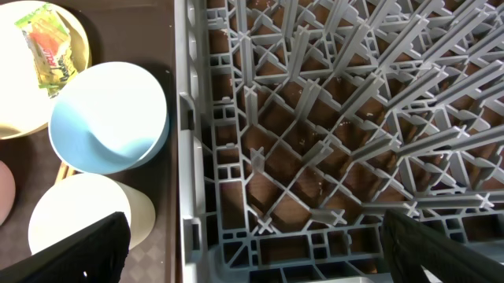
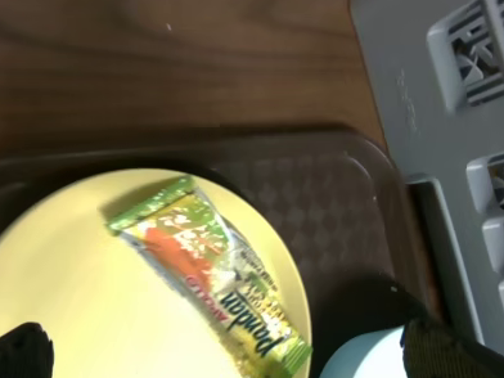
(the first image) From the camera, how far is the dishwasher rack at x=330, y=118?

around 29 centimeters

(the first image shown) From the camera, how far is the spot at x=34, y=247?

around 19 centimeters

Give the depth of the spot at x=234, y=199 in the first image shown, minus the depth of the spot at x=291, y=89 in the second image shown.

-4 centimeters

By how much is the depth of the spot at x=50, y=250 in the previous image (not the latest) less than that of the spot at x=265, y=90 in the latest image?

23 centimeters

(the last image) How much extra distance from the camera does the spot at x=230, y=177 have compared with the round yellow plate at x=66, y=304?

around 6 centimeters

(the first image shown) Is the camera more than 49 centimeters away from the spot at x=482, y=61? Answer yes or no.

no

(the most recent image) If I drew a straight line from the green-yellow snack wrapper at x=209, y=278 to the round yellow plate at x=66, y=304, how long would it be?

around 8 centimeters

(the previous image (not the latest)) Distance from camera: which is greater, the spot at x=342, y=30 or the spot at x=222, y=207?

the spot at x=342, y=30

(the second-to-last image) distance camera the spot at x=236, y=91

around 29 centimeters

